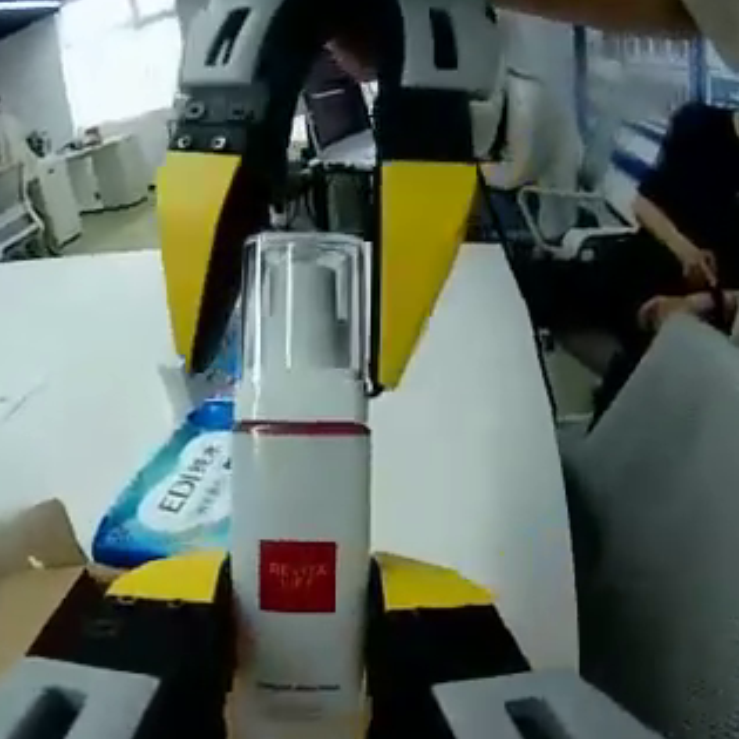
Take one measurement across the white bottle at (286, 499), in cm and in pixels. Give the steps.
True size ≈ 2.6 cm
Edges: (233, 499), (367, 499)
Size in pixels = 367 − 233 = 134 px
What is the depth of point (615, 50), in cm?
228.6
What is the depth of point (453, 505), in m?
0.334
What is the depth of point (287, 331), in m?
0.100
